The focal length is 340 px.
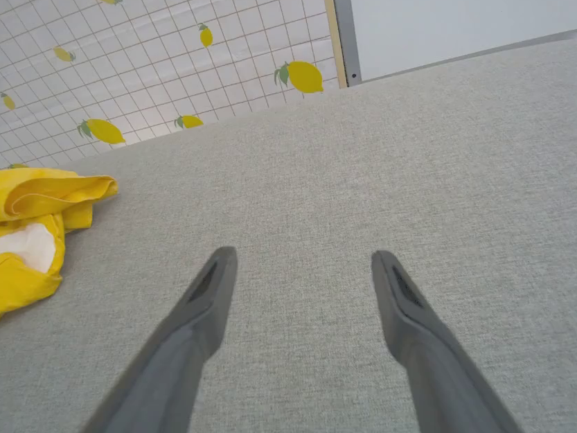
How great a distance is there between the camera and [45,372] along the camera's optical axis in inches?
8.31

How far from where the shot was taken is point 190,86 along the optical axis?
0.885 metres

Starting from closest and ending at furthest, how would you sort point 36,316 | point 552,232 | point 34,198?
point 552,232 < point 36,316 < point 34,198

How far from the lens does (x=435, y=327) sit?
0.075 metres

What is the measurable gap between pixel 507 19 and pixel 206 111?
86.1 cm

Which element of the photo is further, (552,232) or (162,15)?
(162,15)

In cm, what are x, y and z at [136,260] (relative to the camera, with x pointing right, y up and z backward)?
(-11.5, -3.4, -25.9)

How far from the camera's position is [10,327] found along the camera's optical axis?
24.5cm

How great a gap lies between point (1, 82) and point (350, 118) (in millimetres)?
1001

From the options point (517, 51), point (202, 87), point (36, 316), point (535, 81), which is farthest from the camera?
point (202, 87)

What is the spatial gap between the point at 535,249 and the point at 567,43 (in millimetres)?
311

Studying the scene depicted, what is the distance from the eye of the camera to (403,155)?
0.266 meters

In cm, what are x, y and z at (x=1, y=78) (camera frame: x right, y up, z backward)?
(-73.8, 35.5, -86.7)

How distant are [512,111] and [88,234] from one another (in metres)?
0.376

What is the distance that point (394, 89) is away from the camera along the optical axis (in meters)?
0.361

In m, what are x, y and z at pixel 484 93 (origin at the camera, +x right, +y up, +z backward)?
(0.179, 0.112, -0.310)

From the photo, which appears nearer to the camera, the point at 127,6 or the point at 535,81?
the point at 535,81

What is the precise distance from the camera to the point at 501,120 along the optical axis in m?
0.272

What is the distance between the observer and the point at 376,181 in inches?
9.92

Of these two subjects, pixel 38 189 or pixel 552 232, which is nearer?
pixel 552 232

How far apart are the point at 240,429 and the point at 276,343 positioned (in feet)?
0.144

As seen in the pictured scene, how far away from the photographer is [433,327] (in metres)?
0.075

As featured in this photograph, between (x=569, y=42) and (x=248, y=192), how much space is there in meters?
0.375
